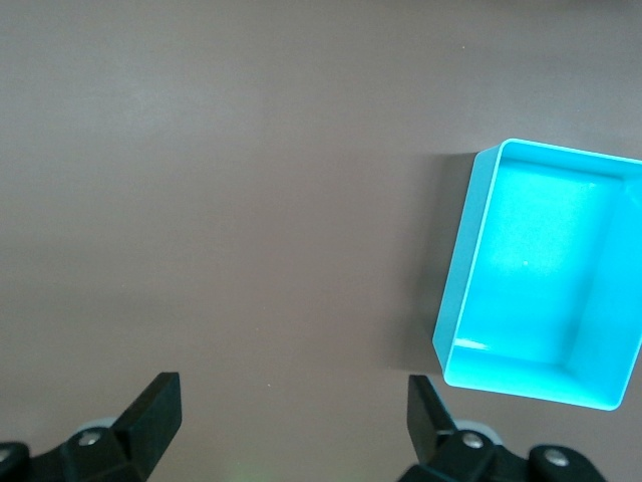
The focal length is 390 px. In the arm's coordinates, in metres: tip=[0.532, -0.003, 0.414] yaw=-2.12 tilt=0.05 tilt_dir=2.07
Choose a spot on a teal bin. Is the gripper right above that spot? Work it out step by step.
Teal bin: pixel (463, 270)
Where the gripper would land: (319, 239)
Gap right in the image ~ 0.187 m
Gap up in the image ~ -0.030 m
Image right, in the arm's axes = (cos(yaw), sin(yaw)) = (cos(-2.12), sin(-2.12)) = (-0.522, -0.853)
Image up, in the arm's axes = (-sin(yaw), cos(yaw)) = (0.853, -0.522)
Move = gap right * image right + gap up * image up = 0.187 * (-0.522, -0.853) + (-0.030) * (0.853, -0.522) = (-0.123, -0.144) m
New position = tip + move = (0.532, -0.003) + (-0.123, -0.144) = (0.409, -0.147) m
Distance to move = sqrt((-0.123)**2 + (-0.144)**2) = 0.189 m
Lined up (within 0.02 m)? 0.189 >= 0.02, so no
